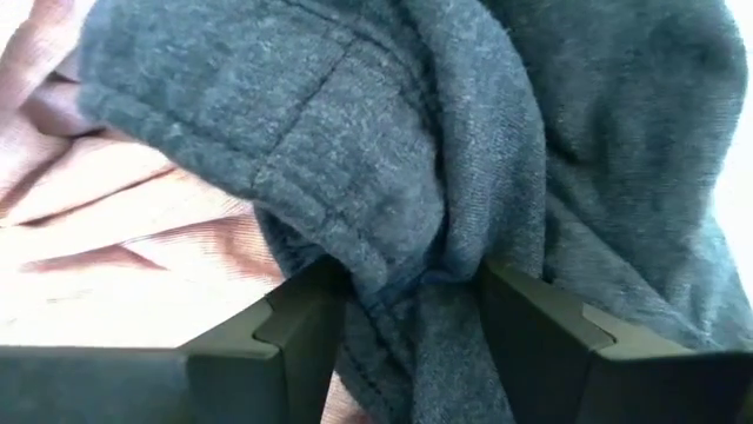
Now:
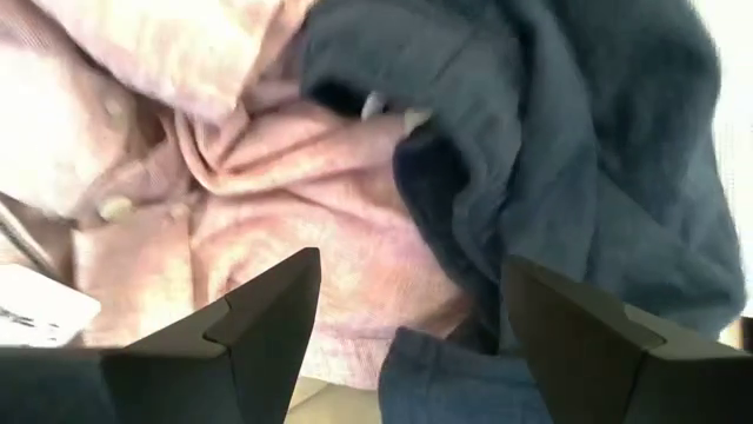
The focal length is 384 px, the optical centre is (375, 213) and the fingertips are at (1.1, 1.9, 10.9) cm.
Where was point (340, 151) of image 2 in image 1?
[192, 194]
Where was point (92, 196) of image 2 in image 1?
out of view
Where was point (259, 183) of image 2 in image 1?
[70, 241]
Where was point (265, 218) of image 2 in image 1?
[90, 290]
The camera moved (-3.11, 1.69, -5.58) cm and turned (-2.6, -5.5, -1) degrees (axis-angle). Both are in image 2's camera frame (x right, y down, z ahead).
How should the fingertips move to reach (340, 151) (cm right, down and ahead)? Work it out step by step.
Same point in image 1: (192, 194)
Lens distortion: small
Without the rotation = (192, 194) rotated by (2.6, 5.5, 1) degrees = (235, 175)
Shift in x = 235 - 340 = -105 px
Pixels from centre = 235 - 375 = -140 px
Depth = (focal length × move right - pixels from centre × move ahead) / shift = (384 × (-3.11) - (-140) × (-5.58)) / (-105) = (-1194.24 - 781.2) / (-105) = -1975.44 / (-105) = 18.8 cm
Right of the camera = (x - centre x) × depth / focal length = (340 - 375) × 18.8 / 384 = -1.7 cm
Down from the camera = (y - centre y) × depth / focal length = (151 - 213) × 18.8 / 384 = -3.0 cm
Offset = (right, down, depth) - fingertips = (-1.7, -3.0, 18.8) - (1.1, 1.9, 10.9) = (-2.8, -4.9, 7.9) cm
Between the fingers? no
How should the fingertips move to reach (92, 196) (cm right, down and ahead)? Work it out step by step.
Same point in image 1: out of view, so can't triangulate
Depth by eye ≈ 16.8 cm
Right of the camera ≈ -12.6 cm
Down from the camera ≈ -0.8 cm
Offset = (right, down, depth) - fingertips = (-12.6, -0.8, 16.8) - (1.1, 1.9, 10.9) = (-13.7, -2.7, 5.9) cm
Between the fingers? no
